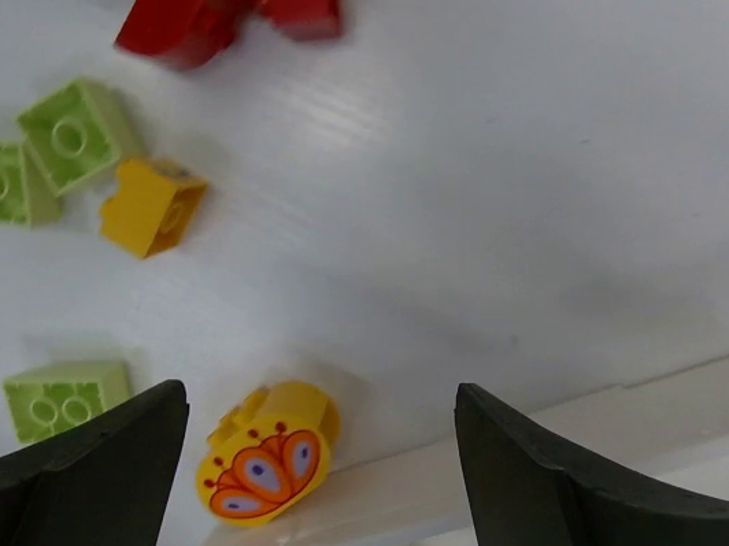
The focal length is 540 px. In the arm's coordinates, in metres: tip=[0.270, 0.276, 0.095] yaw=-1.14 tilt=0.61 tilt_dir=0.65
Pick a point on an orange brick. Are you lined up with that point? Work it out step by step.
Orange brick: at (152, 205)
Going straight down, the gripper lands at: (355, 318)
Error right in the image ≈ -0.069 m
Error up in the image ≈ 0.048 m
Image right, in the arm's axes = (cos(yaw), sin(yaw)) = (cos(-1.14), sin(-1.14)) = (0.418, -0.909)
Image up, in the arm's axes = (-sin(yaw), cos(yaw)) = (0.909, 0.418)
Move = error right × image right + error up × image up = -0.069 × (0.418, -0.909) + 0.048 × (0.909, 0.418) = (0.015, 0.083) m
Target = tip + move = (0.270, 0.276) + (0.015, 0.083) = (0.285, 0.359) m
Distance to move = √(0.015² + 0.083²) = 0.084 m
Lined up (within 0.02 m)? 0.084 ≥ 0.02, so no
